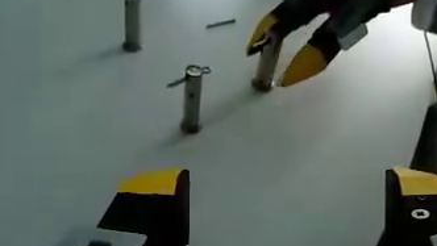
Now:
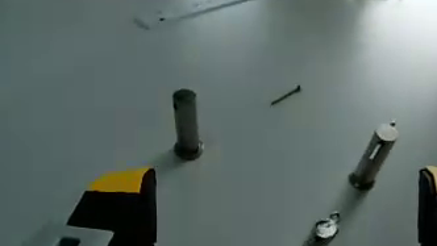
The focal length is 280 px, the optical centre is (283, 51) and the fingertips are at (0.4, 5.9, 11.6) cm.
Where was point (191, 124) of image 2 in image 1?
[135, 24]
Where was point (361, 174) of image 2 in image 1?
[258, 77]
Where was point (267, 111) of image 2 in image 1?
[202, 31]
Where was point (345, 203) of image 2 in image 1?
[242, 96]
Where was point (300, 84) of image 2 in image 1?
[236, 18]
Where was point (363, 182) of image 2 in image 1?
[262, 84]
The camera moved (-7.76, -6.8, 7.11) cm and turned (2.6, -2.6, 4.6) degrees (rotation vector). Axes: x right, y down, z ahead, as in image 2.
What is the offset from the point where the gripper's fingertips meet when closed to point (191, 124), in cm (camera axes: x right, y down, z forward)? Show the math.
In image 1: (135, 24)
Lens distortion: too large to triangulate
Depth ≈ 21.5 cm
Right of the camera ≈ -7.5 cm
Down from the camera ≈ 6.0 cm
From the fingertips = (right, down, depth) - fingertips = (-7.5, 6.0, 21.5) - (0.4, 5.9, 11.6) = (-7.9, 0.1, 9.9) cm
Between the fingers? no
